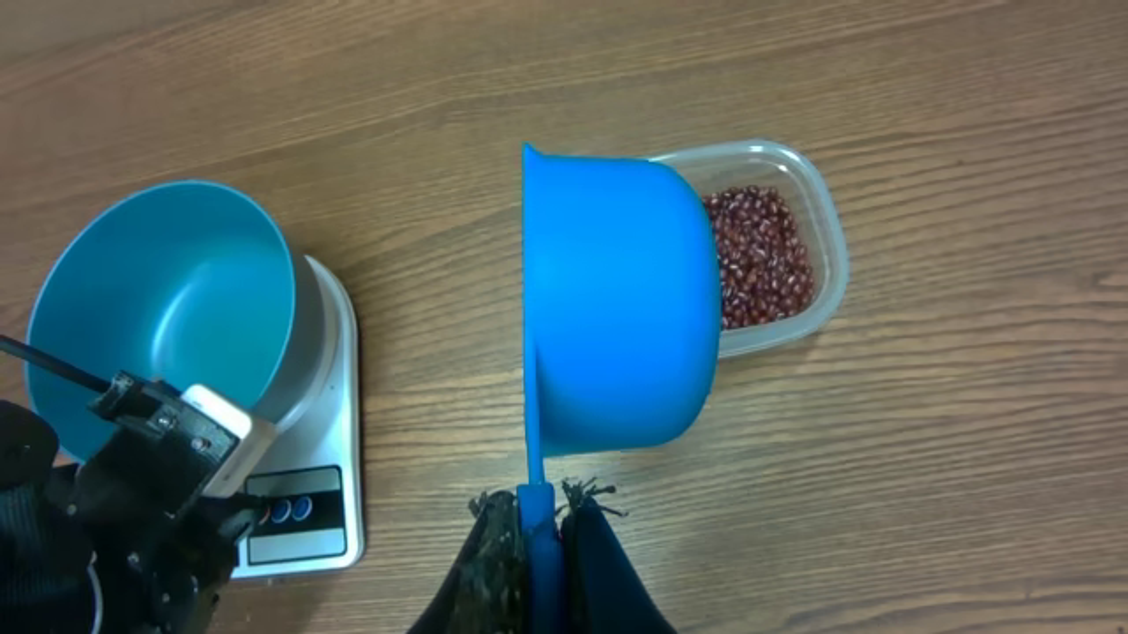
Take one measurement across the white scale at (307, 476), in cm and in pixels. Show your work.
Actual size: about 19.1 cm
Edges: (297, 571), (338, 278)
Size in the image = sqrt((338 - 297)^2 + (571 - 278)^2) = 296 px
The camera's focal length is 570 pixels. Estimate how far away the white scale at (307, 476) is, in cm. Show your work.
Depth = focal length * actual size / size in the image = 570 * 19.1 / 296 = 36.8 cm
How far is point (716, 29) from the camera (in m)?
0.430
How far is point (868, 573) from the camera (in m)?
0.321
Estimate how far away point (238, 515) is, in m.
0.317
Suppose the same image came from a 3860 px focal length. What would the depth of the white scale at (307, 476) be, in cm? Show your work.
Depth = focal length * actual size / size in the image = 3860 * 19.1 / 296 = 249.1 cm
